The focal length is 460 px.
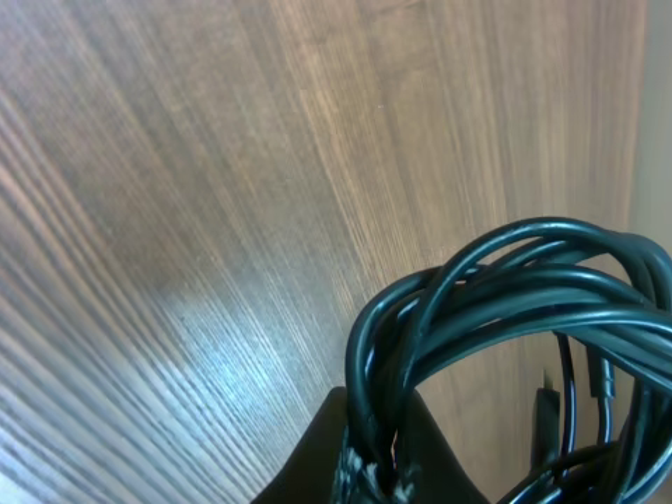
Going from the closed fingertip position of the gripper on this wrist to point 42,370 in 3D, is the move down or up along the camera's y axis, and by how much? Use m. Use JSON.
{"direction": "down", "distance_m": 0.022}

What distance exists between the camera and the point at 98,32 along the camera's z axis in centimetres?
19.4

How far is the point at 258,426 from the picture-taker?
313 mm

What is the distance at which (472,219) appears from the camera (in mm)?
369

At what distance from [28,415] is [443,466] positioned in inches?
9.39

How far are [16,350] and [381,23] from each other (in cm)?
25.1

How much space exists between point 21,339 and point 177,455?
11.8 centimetres

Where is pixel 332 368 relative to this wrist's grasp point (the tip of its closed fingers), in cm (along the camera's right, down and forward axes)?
(-0.9, 5.2, 24.0)

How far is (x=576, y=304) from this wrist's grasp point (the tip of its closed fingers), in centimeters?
5.2

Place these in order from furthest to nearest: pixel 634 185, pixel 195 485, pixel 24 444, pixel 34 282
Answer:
pixel 634 185 → pixel 195 485 → pixel 24 444 → pixel 34 282

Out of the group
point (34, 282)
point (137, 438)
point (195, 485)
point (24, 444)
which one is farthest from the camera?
point (195, 485)

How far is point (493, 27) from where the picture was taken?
0.310 metres

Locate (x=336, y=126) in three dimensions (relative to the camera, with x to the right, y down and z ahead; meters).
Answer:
(0.001, -0.074, 0.269)

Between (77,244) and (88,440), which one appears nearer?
(77,244)

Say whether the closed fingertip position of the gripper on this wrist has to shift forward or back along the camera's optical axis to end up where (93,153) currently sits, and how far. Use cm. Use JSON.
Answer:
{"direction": "forward", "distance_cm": 11.2}

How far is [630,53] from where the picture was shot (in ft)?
1.378

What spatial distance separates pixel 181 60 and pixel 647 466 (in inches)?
9.12

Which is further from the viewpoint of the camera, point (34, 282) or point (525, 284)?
point (34, 282)

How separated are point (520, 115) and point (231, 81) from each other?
9.51 inches

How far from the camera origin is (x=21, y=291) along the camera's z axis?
21.1cm

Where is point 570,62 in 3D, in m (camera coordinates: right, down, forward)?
(0.202, -0.163, 0.372)

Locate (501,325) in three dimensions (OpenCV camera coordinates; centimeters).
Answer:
(3.7, 1.6, 9.7)

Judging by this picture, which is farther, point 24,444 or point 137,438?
point 137,438

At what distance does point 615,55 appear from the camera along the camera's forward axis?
15.96 inches

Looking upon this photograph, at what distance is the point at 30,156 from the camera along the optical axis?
7.70 inches

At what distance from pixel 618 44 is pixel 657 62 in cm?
7.1

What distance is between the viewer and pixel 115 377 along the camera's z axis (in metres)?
0.247
